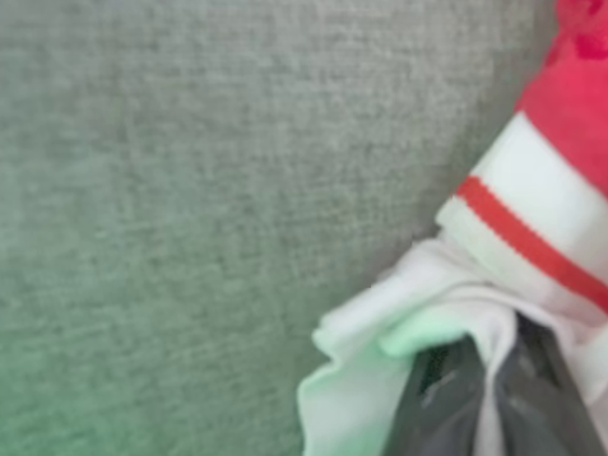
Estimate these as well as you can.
The actual distance between the spot at x=180, y=175 and the spot at x=36, y=139 is close to 0.015 m.
From the lens, the spot at x=36, y=139 is about 0.080 m away.
The direct distance between the spot at x=357, y=77 and the spot at x=204, y=69 works out to 0.018 m.
Going straight from the spot at x=209, y=186 to the spot at x=86, y=140 covers 0.014 m.
Measured from the camera, the spot at x=242, y=378 is 0.085 m away.
The distance between the lens and the spot at x=180, y=175 is 0.081 m.
Along the camera's viewing axis, the spot at x=86, y=140 is 0.080 m out.
The camera sees the spot at x=209, y=186 at a depth of 0.081 m.
